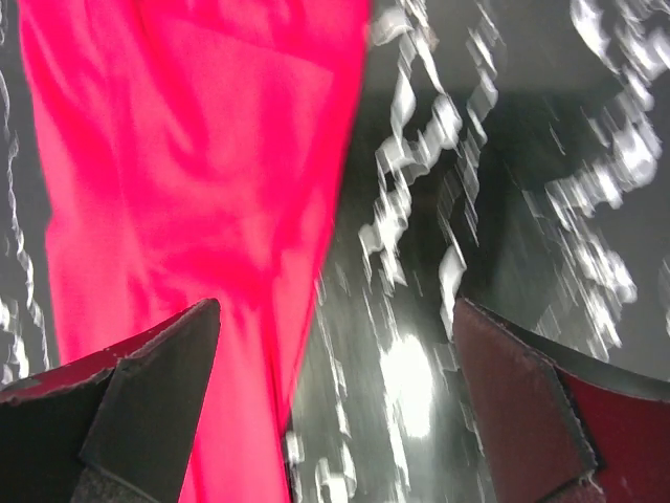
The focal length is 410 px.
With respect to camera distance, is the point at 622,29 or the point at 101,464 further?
the point at 622,29

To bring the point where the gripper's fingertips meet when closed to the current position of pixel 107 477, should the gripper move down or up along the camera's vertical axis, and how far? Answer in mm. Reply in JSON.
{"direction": "down", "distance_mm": 23}

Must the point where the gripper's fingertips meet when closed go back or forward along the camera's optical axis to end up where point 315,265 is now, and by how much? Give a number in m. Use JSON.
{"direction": "forward", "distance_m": 0.125}

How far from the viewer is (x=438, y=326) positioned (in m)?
0.269

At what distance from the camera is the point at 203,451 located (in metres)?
0.311

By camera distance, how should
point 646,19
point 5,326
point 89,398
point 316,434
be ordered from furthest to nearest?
point 5,326
point 316,434
point 646,19
point 89,398

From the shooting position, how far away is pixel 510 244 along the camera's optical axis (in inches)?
9.89

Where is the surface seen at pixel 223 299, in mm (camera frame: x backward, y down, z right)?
(-282, 30, -80)

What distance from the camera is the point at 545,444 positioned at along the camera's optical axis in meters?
0.083

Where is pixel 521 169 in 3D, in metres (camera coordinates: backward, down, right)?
(-0.242, -0.052, 0.109)

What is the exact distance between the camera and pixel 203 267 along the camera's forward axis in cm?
28.3

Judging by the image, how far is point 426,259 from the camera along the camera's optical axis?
26.2 centimetres

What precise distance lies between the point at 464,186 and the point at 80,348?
0.303 meters

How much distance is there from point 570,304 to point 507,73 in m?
0.143

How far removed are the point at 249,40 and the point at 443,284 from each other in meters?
0.196

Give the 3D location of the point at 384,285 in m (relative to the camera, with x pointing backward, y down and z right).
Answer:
(-0.270, 0.019, 0.030)

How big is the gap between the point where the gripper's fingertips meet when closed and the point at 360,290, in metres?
0.125

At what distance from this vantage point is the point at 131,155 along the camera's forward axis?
0.922 feet

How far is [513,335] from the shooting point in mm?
105

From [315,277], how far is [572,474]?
0.695 feet

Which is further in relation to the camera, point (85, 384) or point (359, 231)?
point (359, 231)

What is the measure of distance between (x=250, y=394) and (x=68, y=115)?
0.771 ft

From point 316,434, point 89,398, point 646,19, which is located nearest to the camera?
point 89,398

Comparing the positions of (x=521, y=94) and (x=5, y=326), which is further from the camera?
(x=5, y=326)

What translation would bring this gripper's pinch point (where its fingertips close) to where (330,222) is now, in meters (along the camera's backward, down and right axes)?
(-0.119, -0.041, -0.004)

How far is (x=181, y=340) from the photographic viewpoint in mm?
114
